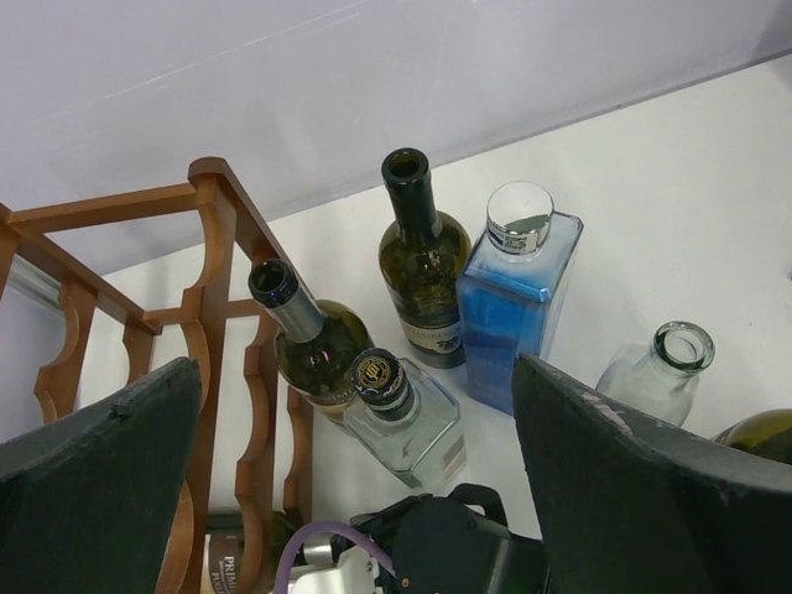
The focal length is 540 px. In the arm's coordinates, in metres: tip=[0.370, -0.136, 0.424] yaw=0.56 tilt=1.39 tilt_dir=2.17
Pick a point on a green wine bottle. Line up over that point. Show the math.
Green wine bottle: at (791, 436)
Going straight down, the gripper lands at: (453, 523)
Offset right in the image ≈ 0.203 m
Offset up in the image ≈ 0.018 m
Image right, in the arm's axes = (cos(yaw), sin(yaw)) = (cos(0.56), sin(0.56)) = (0.847, 0.531)
Image up, in the arm's axes = (-sin(yaw), cos(yaw)) = (-0.531, 0.847)
Move = offset right × image right + offset up × image up = 0.203 × (0.847, 0.531) + 0.018 × (-0.531, 0.847) = (0.162, 0.123) m
New position = tip + move = (0.370, -0.136) + (0.162, 0.123) = (0.532, -0.013) m
Length of the move = √(0.162² + 0.123²) = 0.203 m
Lined up already (within 0.02 m)? 0.203 ≥ 0.02, so no
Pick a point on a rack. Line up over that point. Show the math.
Rack: at (8, 232)
Going straight down, the gripper lands at: (453, 523)
Offset right in the image ≈ -0.328 m
Offset up in the image ≈ 0.207 m
Image right, in the arm's axes = (cos(yaw), sin(yaw)) = (cos(0.56), sin(0.56)) = (0.847, 0.531)
Image up, in the arm's axes = (-sin(yaw), cos(yaw)) = (-0.531, 0.847)
Move = offset right × image right + offset up × image up = -0.328 × (0.847, 0.531) + 0.207 × (-0.531, 0.847) = (-0.388, 0.001) m
New position = tip + move = (0.370, -0.136) + (-0.388, 0.001) = (-0.018, -0.135) m
Length of the move = √((-0.388)² + 0.001²) = 0.388 m
Lined up already (within 0.02 m)? 0.388 ≥ 0.02, so no
